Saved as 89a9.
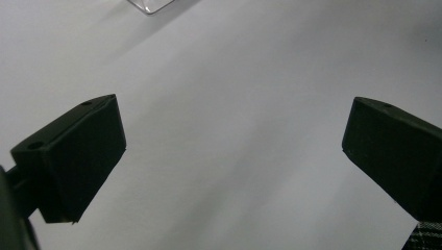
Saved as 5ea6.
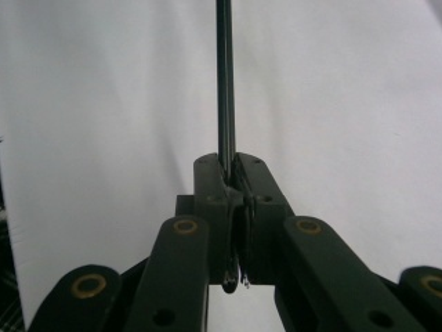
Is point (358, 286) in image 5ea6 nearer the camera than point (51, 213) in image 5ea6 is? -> Yes
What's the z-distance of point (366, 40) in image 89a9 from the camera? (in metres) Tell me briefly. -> It's about 0.223 m away.
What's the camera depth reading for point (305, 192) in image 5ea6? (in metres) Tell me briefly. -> 0.168 m from the camera.
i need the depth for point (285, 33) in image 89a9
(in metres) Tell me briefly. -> Depth: 0.234 m.
